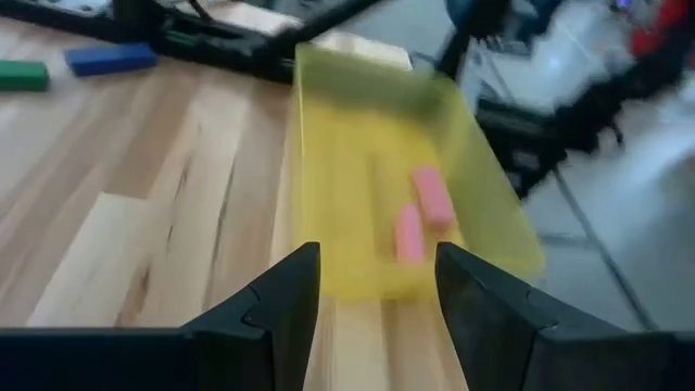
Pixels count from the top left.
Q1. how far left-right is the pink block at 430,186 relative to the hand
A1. right by 2.8 in

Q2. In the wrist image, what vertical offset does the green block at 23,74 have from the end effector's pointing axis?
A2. up by 2.1 in

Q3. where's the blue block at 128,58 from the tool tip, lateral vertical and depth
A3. left by 9.2 in, up by 2.7 in, forward by 11.0 in

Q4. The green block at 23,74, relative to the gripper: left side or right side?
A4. left

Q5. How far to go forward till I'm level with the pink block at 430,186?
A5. around 9.5 in

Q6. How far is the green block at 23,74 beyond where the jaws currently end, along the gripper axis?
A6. around 8.6 in

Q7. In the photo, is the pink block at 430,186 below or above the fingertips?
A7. above

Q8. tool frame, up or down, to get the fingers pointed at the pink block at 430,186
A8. down

